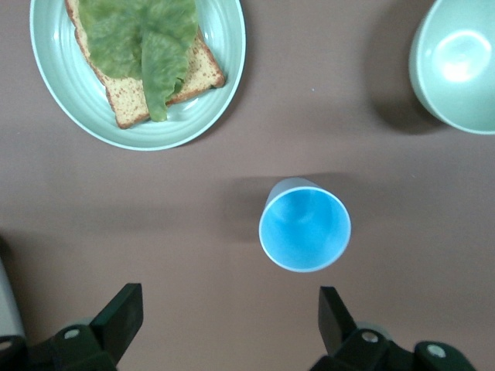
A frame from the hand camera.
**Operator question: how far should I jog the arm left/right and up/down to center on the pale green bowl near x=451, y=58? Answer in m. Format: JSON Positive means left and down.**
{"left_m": -0.200, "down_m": -0.174}

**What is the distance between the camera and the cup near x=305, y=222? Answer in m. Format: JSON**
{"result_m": 0.337}

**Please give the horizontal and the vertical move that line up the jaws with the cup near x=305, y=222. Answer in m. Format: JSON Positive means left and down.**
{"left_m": -0.072, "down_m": -0.010}

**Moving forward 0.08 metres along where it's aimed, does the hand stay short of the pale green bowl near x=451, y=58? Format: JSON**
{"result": true}

